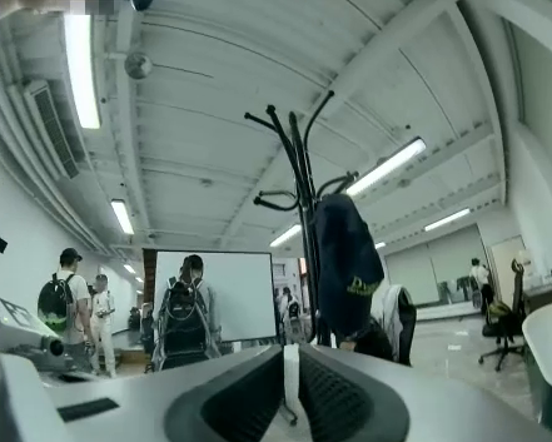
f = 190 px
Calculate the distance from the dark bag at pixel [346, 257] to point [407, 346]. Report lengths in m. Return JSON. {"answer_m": 1.44}
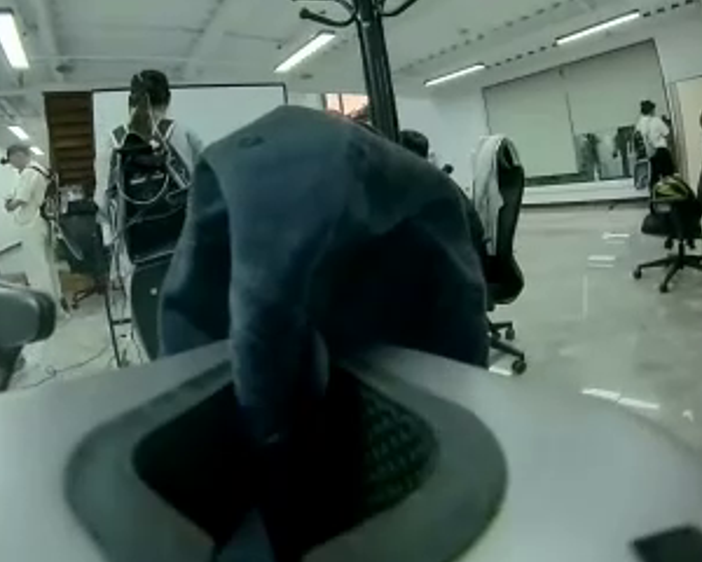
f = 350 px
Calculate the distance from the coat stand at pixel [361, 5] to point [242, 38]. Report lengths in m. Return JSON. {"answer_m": 3.96}
